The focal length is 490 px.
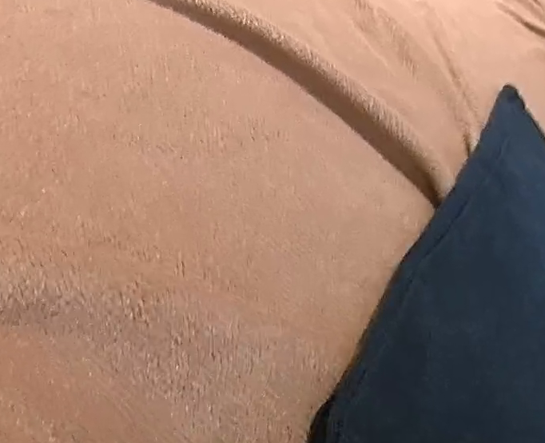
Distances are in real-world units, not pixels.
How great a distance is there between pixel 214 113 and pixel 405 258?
0.082 m

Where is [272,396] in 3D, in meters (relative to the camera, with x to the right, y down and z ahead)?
(0.000, 0.044, 0.120)

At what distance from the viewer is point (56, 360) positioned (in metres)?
0.097

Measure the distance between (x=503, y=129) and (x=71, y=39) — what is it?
0.243m

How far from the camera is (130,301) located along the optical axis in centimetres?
11.3

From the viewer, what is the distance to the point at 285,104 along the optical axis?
179 millimetres

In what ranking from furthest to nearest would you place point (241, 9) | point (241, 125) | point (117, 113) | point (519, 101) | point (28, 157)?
point (519, 101)
point (241, 9)
point (241, 125)
point (117, 113)
point (28, 157)

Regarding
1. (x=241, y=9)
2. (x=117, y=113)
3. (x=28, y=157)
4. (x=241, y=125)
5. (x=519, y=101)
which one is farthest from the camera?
(x=519, y=101)

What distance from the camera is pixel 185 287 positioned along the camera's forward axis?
123 millimetres

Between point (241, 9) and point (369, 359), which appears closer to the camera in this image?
point (369, 359)

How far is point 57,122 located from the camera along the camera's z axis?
12.7 centimetres

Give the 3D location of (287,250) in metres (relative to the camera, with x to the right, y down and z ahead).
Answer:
(0.004, 0.009, 0.146)

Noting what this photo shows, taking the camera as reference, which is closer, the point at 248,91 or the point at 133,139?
the point at 133,139

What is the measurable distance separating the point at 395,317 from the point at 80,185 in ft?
0.340

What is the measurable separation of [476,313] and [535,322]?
0.145 ft

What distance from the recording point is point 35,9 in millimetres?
143

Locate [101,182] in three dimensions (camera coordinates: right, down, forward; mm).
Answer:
(-45, -12, 125)

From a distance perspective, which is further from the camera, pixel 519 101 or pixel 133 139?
pixel 519 101

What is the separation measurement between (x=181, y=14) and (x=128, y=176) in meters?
0.081

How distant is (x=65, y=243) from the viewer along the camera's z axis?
0.112 m

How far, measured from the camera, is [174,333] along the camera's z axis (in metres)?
0.115

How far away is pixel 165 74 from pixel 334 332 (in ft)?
0.324

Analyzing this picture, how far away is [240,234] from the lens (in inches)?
5.50
